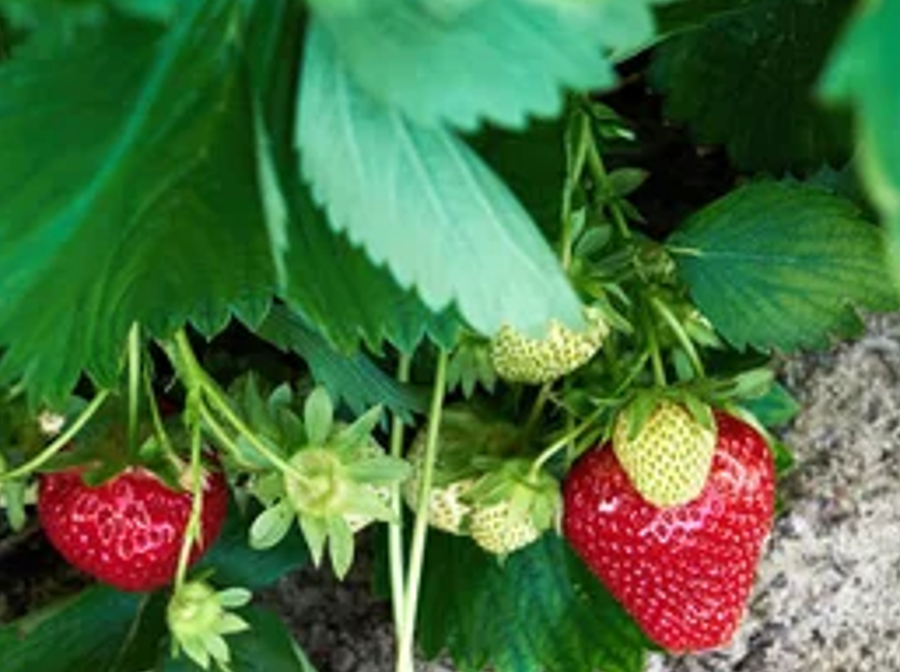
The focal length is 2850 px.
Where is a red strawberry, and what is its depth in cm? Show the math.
Pixel: (677, 540)
Opposite edges: (590, 568), (772, 509)
Size in the image = √((772 − 590)² + (568 − 509)²) = 191 px
True size ≈ 3.3 cm
Depth = focal length × true size / size in the image = 2850 × 3.3 / 191 = 49.2 cm
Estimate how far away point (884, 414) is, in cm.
55.9
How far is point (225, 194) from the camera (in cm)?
41.3
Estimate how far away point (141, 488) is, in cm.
49.5
